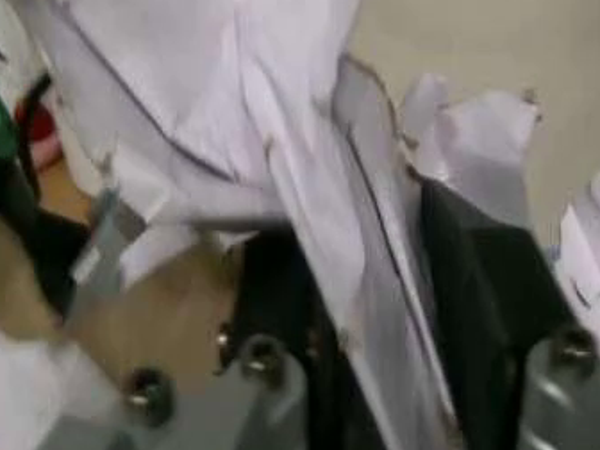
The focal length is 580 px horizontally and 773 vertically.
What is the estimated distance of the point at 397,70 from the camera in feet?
1.53

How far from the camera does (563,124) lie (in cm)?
45.2

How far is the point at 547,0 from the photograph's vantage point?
1.349 ft

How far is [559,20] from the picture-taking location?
41.7cm

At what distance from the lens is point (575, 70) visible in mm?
435

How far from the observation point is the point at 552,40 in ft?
1.39

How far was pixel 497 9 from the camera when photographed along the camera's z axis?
419 mm

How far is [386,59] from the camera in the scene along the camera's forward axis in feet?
1.53
